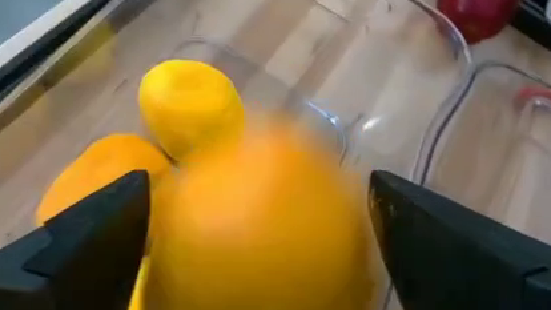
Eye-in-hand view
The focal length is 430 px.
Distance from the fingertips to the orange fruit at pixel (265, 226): 18 mm.
